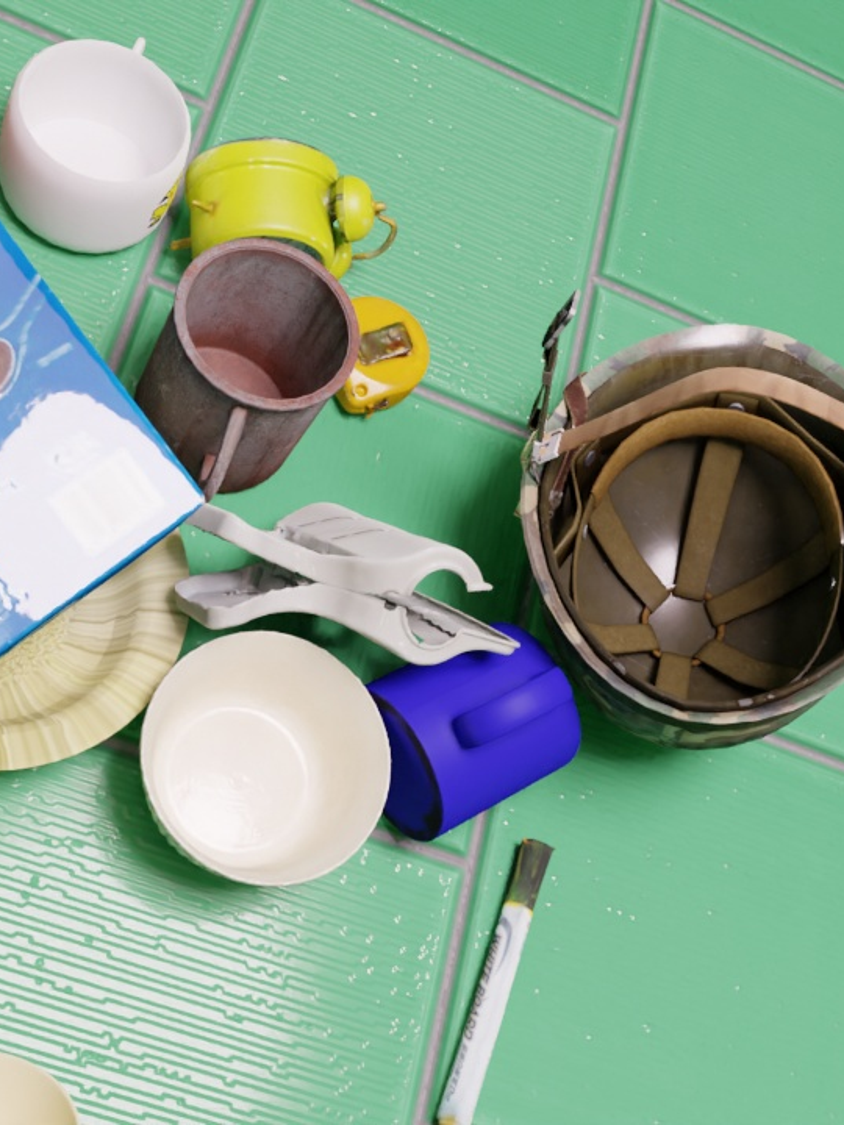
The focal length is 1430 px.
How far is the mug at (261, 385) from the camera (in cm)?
70.1
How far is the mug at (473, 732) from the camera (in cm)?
67.8
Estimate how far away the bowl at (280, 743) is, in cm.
66.0
